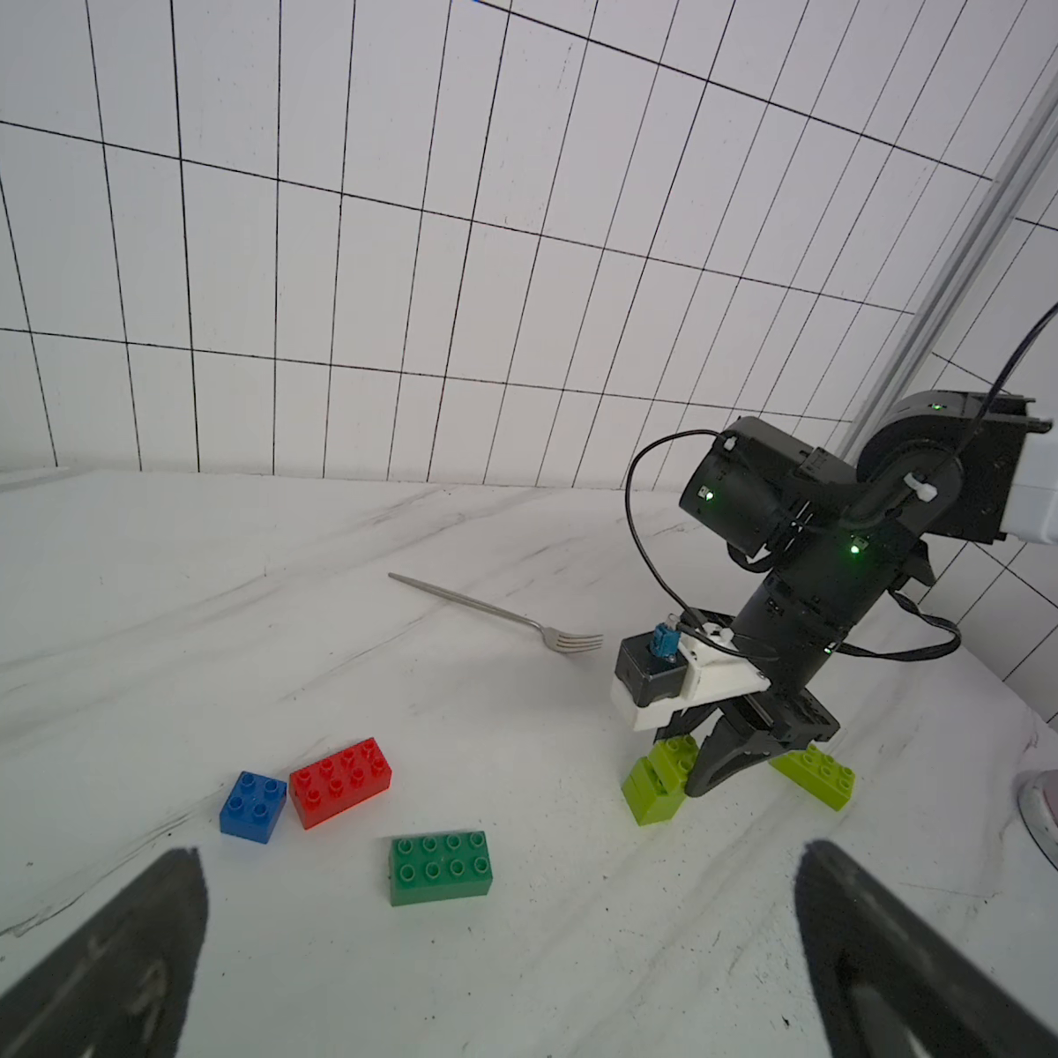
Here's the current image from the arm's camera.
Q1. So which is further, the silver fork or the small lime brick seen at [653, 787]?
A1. the silver fork

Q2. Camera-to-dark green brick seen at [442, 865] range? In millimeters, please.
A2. 372 mm

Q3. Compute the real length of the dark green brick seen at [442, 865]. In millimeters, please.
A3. 63 mm

